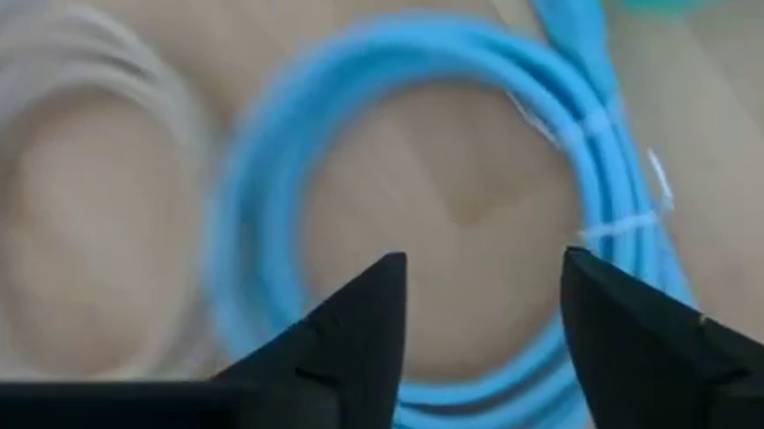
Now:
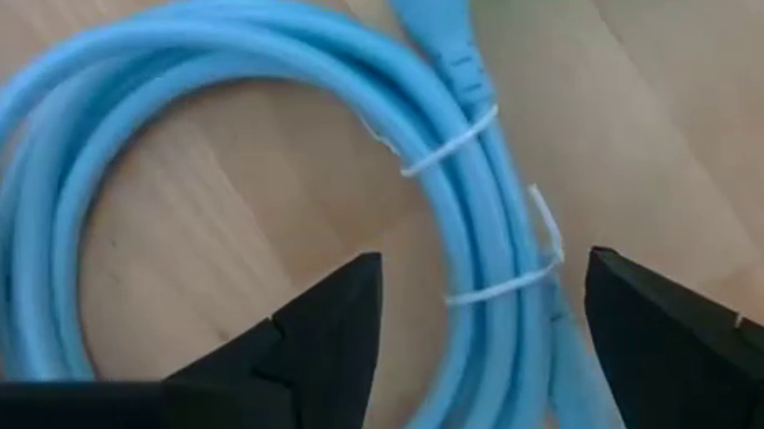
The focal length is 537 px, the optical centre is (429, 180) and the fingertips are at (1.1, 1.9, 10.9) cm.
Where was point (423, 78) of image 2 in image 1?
[572, 78]
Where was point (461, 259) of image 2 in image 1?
[593, 205]
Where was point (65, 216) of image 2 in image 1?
[297, 186]
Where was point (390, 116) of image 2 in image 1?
[547, 104]
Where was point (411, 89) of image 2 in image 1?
[563, 86]
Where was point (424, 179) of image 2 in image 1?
[572, 148]
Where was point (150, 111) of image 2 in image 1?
[363, 105]
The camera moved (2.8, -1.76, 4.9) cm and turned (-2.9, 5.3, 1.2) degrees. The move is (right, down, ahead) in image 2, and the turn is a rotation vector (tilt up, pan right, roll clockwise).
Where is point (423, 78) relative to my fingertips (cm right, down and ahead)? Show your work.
In image 1: (572, 78)
Lens distortion: small
Corrected for the turn = (572, 78) rotated by (2.9, -5.3, -1.2) degrees = (519, 49)
Parallax in x = 519 − 423 = 96 px
Pixels from centre = 519 − 429 = 90 px
Depth = (focal length × move right − pixels from centre × move ahead) ÷ parallax = (537 × 2.8 − 90 × 4.9) ÷ 96 = (1503.6 − 441) ÷ 96 = 1062.6 ÷ 96 = 11.1 cm
Right of the camera = (x − centre x) × depth ÷ focal length = (423 − 429) × 11.1 ÷ 537 = -0.1 cm
Down from the camera = (y − centre y) × depth ÷ focal length = (78 − 180) × 11.1 ÷ 537 = -2.1 cm
Offset = (right, down, depth) − fingertips = (-0.1, -2.1, 11.1) − (1.1, 1.9, 10.9) = (-1.2, -4.0, 0.2) cm
Would closing now pinch that exact spot? no
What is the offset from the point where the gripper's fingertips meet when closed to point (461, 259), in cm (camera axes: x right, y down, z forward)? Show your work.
In image 1: (593, 205)
Lens distortion: small
Corrected for the turn = (593, 205) rotated by (2.9, -5.3, -1.2) degrees = (540, 175)
Parallax in y = 175 − 259 = -84 px
Pixels from centre = 175 − 180 = -5 px
Depth = (focal length × move down − pixels from centre × move ahead) ÷ parallax = (537 × (-1.76) − (-5) × 4.9) ÷ (-84) = (-945.12 − (-24.5)) ÷ (-84) = -920.62 ÷ (-84) = 11.0 cm
Right of the camera = (x − centre x) × depth ÷ focal length = (461 − 429) × 11.0 ÷ 537 = 0.7 cm
Down from the camera = (y − centre y) × depth ÷ focal length = (259 − 180) × 11.0 ÷ 537 = 1.6 cm
Offset = (right, down, depth) − fingertips = (0.7, 1.6, 11.0) − (1.1, 1.9, 10.9) = (-0.4, -0.3, 0.1) cm
Would closing now pinch that exact spot? yes
